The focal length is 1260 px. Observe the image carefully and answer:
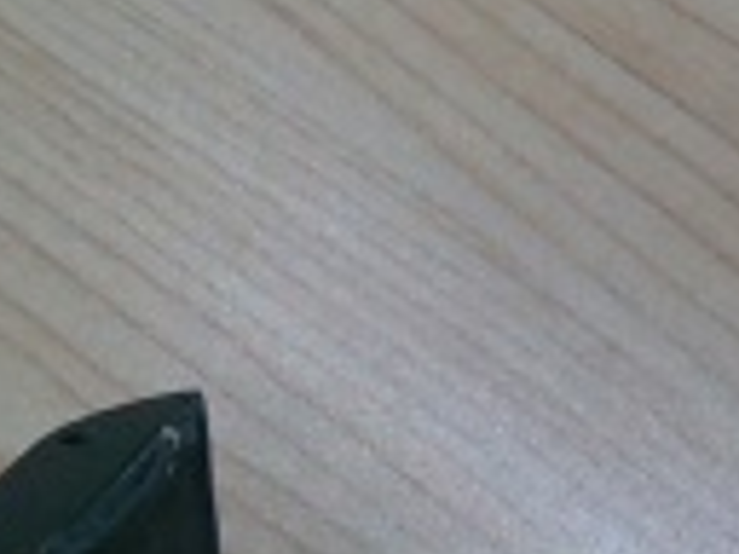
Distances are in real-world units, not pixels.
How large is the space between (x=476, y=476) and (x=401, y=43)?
0.05m

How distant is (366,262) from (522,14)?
35 millimetres

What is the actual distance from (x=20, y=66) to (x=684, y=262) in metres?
0.07

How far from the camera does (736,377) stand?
0.11m

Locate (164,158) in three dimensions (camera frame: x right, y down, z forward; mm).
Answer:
(-20, -12, 135)

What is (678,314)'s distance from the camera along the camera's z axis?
11.5 cm

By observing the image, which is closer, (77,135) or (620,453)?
(620,453)

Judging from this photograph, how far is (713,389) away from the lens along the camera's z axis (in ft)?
0.36

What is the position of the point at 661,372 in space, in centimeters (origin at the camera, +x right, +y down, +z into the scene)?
(2.7, 0.9, 11.2)

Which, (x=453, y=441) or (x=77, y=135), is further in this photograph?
(x=77, y=135)

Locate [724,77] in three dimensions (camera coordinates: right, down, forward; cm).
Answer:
(3.7, -2.1, 13.0)

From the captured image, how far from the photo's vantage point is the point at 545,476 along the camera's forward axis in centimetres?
10.8

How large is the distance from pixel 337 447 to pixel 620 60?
0.171 ft

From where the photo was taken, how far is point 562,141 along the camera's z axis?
0.13m

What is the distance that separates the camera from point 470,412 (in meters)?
0.11

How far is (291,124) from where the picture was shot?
5.32 inches

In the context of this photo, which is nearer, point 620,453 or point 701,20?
point 620,453

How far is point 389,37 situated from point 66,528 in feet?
0.26

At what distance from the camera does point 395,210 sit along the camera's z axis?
0.13 meters

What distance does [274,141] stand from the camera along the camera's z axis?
0.13 metres
